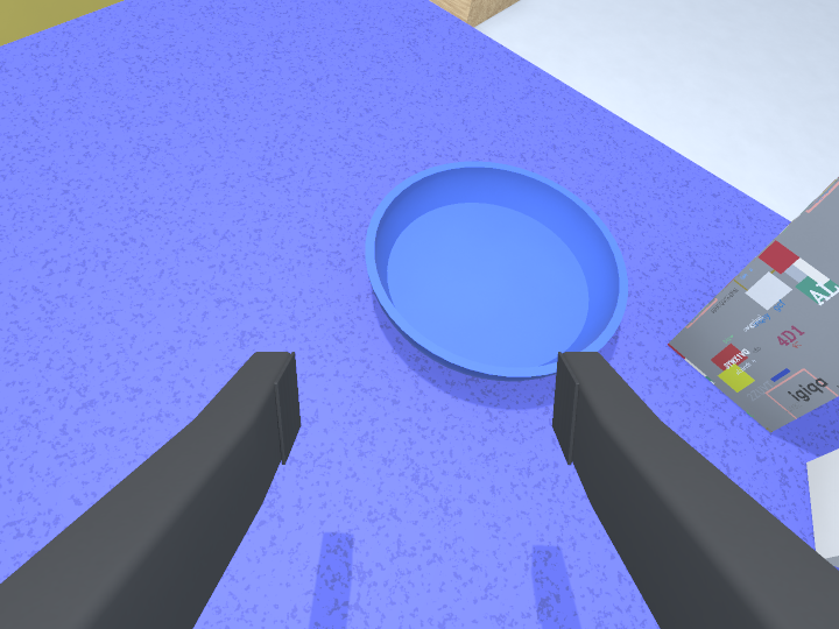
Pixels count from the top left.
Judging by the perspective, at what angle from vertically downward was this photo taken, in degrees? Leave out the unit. 33
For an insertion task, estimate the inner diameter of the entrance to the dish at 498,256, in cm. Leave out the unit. 10.0
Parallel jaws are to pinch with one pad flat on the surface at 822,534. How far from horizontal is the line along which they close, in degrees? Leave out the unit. 0
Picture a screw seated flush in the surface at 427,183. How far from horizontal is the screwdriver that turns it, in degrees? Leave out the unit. 16
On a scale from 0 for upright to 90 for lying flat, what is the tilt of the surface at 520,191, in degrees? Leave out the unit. 22
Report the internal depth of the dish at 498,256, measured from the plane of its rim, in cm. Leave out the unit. 1.6
